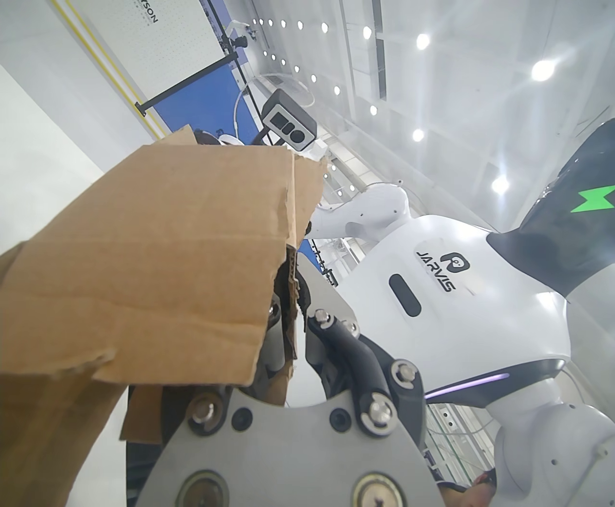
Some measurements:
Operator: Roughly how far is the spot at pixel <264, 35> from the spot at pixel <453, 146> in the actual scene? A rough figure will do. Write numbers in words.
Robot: Eighteen feet.
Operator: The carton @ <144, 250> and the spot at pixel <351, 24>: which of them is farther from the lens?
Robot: The spot at pixel <351, 24>.
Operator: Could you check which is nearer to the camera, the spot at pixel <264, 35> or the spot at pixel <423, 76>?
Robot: The spot at pixel <423, 76>.
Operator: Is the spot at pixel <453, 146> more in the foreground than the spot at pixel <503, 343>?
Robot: No.
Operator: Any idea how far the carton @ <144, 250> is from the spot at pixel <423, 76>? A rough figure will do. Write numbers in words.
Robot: Seventeen feet.
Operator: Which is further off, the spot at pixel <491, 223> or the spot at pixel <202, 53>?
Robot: The spot at pixel <491, 223>.
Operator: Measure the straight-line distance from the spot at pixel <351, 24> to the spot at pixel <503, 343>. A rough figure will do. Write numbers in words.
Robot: Twenty feet.
